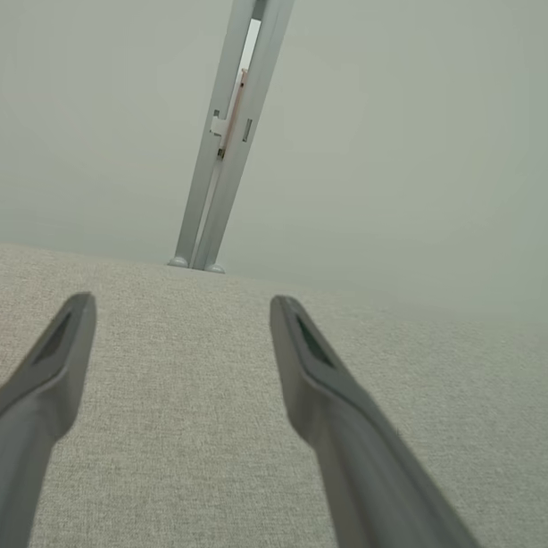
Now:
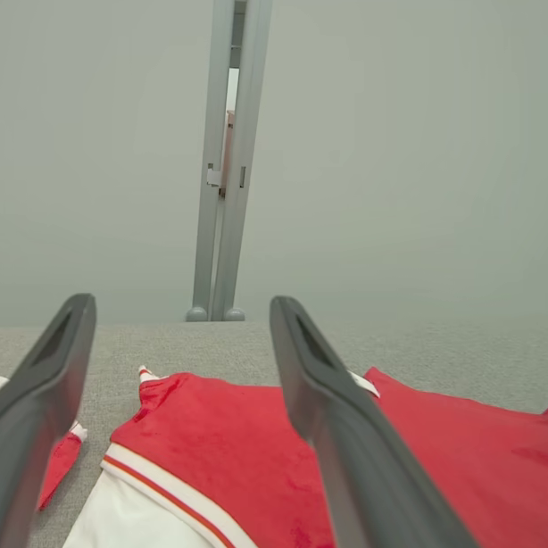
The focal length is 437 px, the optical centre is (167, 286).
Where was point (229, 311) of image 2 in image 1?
[211, 266]
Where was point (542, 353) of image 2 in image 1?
[508, 349]
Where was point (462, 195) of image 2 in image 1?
[462, 189]
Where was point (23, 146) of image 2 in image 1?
[24, 56]
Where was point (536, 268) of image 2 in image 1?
[517, 274]
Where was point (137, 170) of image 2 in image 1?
[141, 103]
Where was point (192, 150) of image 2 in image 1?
[201, 92]
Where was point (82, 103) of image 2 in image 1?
[93, 19]
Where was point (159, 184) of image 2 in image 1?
[161, 122]
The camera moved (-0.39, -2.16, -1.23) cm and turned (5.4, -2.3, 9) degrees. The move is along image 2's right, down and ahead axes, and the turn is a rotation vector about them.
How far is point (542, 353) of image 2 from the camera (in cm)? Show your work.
Same point in image 1: (508, 349)
Lens distortion: too large to triangulate
Depth ~ 46.9 cm
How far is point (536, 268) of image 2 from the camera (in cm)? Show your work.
Same point in image 1: (517, 274)
Lens distortion: too large to triangulate
Depth ~ 88.7 cm
